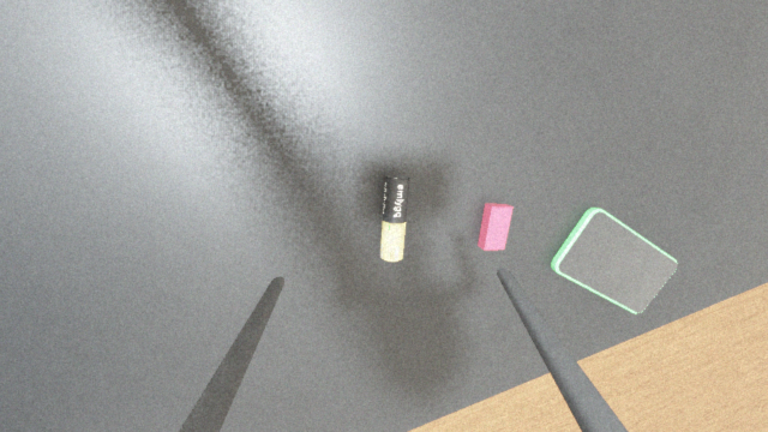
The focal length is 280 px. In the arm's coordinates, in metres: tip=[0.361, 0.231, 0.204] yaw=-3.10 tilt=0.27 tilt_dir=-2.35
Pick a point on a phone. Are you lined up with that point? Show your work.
Phone: pixel (613, 261)
Where the gripper would land: (360, 208)
Error right in the image: about 0.249 m
Error up in the image: about -0.077 m
Image right, in the arm's axes = (cos(yaw), sin(yaw)) = (cos(-3.10), sin(-3.10)) = (-0.999, -0.042)
Image up, in the arm's axes = (-sin(yaw), cos(yaw)) = (0.042, -0.999)
Move = error right * image right + error up * image up = 0.249 * (-0.999, -0.042) + (-0.077) * (0.042, -0.999) = (-0.252, 0.066) m
New position = tip + move = (0.361, 0.231) + (-0.252, 0.066) = (0.109, 0.297) m
Distance to move = sqrt((-0.252)^2 + 0.066^2) = 0.260 m
Lined up (within 0.02 m)? 0.260 >= 0.02, so no
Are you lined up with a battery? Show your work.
Battery: pixel (394, 217)
Where the gripper would land: (360, 208)
Error right in the image: about 0.023 m
Error up in the image: about -0.004 m
Image right, in the arm's axes = (cos(yaw), sin(yaw)) = (cos(-3.10), sin(-3.10)) = (-0.999, -0.042)
Image up, in the arm's axes = (-sin(yaw), cos(yaw)) = (0.042, -0.999)
Move = error right * image right + error up * image up = 0.023 * (-0.999, -0.042) + (-0.004) * (0.042, -0.999) = (-0.023, 0.003) m
New position = tip + move = (0.361, 0.231) + (-0.023, 0.003) = (0.338, 0.234) m
Distance to move = sqrt((-0.023)^2 + 0.003^2) = 0.023 m
Lined up (within 0.02 m)? 0.023 >= 0.02, so no
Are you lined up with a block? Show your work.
Block: pixel (495, 226)
Where the gripper would land: (360, 208)
Error right in the image: about 0.110 m
Error up in the image: about -0.023 m
Image right, in the arm's axes = (cos(yaw), sin(yaw)) = (cos(-3.10), sin(-3.10)) = (-0.999, -0.042)
Image up, in the arm's axes = (-sin(yaw), cos(yaw)) = (0.042, -0.999)
Move = error right * image right + error up * image up = 0.110 * (-0.999, -0.042) + (-0.023) * (0.042, -0.999) = (-0.111, 0.018) m
New position = tip + move = (0.361, 0.231) + (-0.111, 0.018) = (0.250, 0.249) m
Distance to move = sqrt((-0.111)^2 + 0.018^2) = 0.112 m
Lined up (within 0.02 m)? 0.112 >= 0.02, so no
